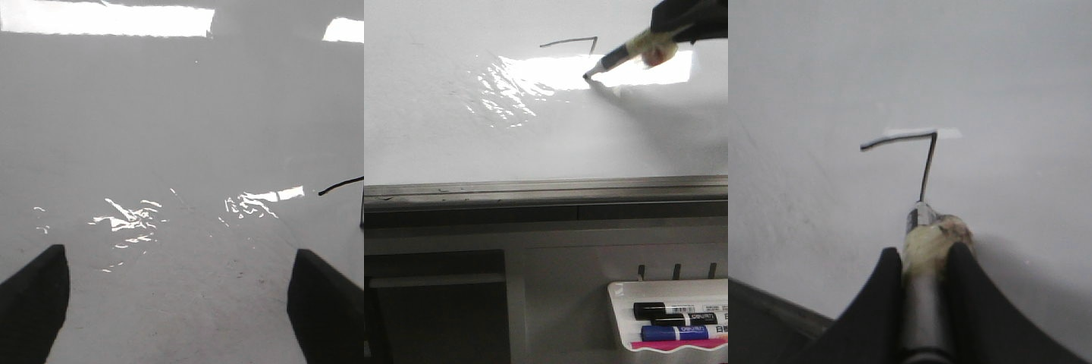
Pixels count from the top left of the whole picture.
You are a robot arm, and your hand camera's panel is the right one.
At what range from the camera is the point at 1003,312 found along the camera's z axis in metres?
0.077

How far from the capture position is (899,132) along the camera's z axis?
7.97 inches

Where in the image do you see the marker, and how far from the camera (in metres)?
(918, 220), 0.137 metres

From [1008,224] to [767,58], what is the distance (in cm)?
19.5

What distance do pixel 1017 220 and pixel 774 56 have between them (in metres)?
0.191

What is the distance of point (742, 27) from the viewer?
26.6cm

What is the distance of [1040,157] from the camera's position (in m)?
0.159

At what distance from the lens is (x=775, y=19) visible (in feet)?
0.800

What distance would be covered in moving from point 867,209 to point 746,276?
175 mm

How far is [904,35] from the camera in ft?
0.616

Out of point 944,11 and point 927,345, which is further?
point 944,11

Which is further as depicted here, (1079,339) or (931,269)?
(1079,339)

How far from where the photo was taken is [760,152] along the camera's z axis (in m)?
0.286

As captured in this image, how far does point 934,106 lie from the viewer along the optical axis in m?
0.186

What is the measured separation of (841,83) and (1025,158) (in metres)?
0.118

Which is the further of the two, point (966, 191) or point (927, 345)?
point (966, 191)

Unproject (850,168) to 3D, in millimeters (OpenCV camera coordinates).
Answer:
(-37, -8, 232)

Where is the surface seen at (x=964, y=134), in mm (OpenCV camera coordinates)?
(26, -23, 179)
